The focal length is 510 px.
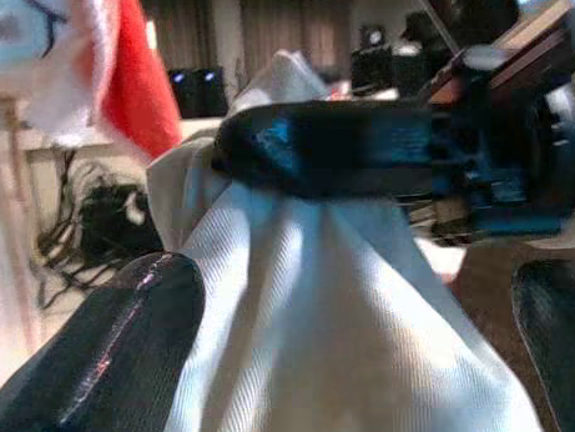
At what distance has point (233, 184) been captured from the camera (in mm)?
138

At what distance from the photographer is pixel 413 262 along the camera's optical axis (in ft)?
0.43

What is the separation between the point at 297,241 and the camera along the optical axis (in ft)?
0.44

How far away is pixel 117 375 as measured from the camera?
0.221 feet

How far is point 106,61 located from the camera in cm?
37.9

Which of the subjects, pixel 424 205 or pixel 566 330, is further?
pixel 424 205

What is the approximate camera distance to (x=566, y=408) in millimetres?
82

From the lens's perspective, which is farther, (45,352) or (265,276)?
(265,276)

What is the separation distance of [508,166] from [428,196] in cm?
2.3

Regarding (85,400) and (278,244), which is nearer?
(85,400)

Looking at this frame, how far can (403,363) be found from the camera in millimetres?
105

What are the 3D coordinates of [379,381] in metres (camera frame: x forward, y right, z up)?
(0.105, 0.019, -0.035)

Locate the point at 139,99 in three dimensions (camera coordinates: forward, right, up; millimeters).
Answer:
(440, -125, 99)

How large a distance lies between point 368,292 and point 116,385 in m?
0.07

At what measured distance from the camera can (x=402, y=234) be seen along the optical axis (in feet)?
0.45

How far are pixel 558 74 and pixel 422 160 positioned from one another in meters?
0.04

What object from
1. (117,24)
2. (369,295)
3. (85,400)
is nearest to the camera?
(85,400)

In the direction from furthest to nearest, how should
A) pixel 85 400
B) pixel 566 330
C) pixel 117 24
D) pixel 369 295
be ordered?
pixel 117 24, pixel 369 295, pixel 566 330, pixel 85 400

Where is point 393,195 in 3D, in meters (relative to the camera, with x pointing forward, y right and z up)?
(0.139, 0.029, 0.006)

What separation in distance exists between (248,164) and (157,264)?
49mm

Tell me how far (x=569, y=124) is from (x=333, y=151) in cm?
6.1

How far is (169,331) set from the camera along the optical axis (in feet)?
0.28

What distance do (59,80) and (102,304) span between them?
0.36 metres
